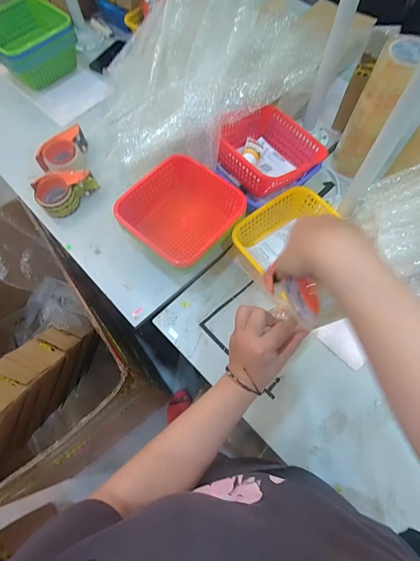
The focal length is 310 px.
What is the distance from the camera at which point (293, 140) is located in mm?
800

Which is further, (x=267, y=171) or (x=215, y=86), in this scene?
(x=267, y=171)

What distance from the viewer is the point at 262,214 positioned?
70.9cm

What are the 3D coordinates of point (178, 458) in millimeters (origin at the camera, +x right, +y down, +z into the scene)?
(-36, 206, 365)

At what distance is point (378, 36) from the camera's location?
745 mm

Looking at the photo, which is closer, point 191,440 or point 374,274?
point 374,274

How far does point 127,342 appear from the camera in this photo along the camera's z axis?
3.005 feet

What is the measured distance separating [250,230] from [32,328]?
965mm

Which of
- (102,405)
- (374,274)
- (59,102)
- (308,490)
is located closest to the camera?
(374,274)

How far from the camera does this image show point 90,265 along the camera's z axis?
2.437 ft

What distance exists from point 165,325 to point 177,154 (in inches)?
15.38

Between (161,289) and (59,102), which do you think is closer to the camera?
(161,289)

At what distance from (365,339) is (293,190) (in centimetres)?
53.6

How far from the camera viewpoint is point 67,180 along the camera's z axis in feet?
2.605

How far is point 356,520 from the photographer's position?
1.057 ft

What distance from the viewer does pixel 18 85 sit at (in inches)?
39.50

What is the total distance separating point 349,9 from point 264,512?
0.853 meters

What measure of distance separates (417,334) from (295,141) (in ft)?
2.246

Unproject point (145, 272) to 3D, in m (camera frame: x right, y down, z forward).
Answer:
(-0.149, -0.020, 0.728)

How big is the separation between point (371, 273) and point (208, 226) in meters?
0.511

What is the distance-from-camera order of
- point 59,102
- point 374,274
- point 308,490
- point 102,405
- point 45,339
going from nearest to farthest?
point 374,274 < point 308,490 < point 102,405 < point 45,339 < point 59,102

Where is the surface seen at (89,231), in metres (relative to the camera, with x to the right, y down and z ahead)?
(-0.300, -0.121, 0.785)

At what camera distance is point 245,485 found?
345 mm
